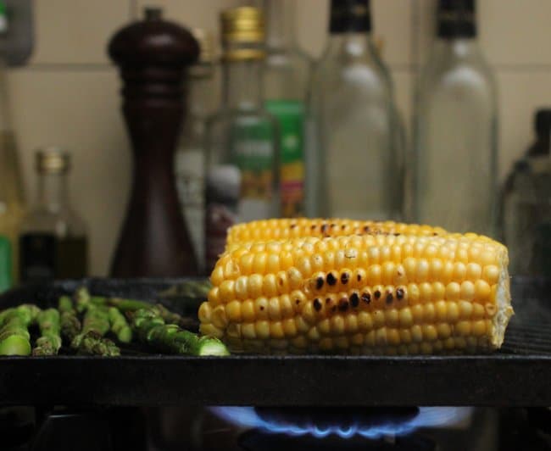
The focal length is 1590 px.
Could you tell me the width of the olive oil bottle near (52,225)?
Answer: Approximately 4.6 centimetres.
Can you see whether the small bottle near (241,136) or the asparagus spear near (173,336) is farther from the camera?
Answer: The small bottle.
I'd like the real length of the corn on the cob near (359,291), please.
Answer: Approximately 15.4 centimetres.
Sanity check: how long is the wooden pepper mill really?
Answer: Approximately 18.7 centimetres.
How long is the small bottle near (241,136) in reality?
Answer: Approximately 18.7 centimetres.
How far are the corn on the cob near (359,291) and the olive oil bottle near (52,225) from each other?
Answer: Approximately 39.7 centimetres.
